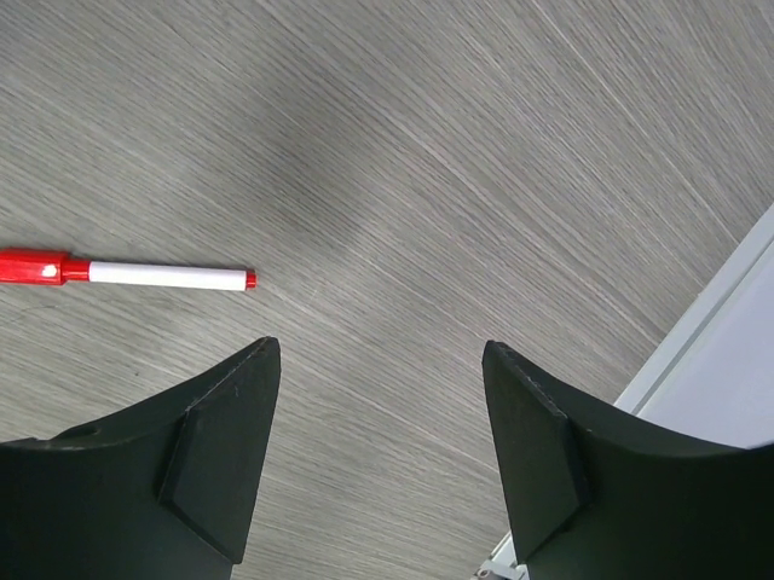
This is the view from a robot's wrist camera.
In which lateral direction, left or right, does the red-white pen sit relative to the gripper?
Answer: left
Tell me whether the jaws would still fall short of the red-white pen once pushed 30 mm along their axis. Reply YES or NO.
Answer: YES
